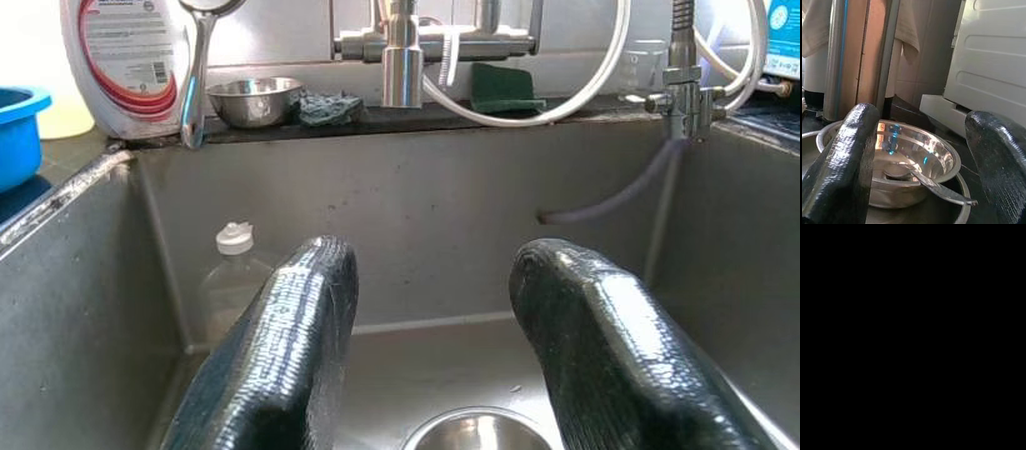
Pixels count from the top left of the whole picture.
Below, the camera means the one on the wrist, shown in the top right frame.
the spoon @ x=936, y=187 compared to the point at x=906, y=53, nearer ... the spoon @ x=936, y=187
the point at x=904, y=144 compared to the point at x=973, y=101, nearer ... the point at x=904, y=144
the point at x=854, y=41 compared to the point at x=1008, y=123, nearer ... the point at x=1008, y=123
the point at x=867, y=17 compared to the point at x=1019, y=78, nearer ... the point at x=867, y=17
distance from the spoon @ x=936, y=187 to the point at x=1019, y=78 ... 30 cm
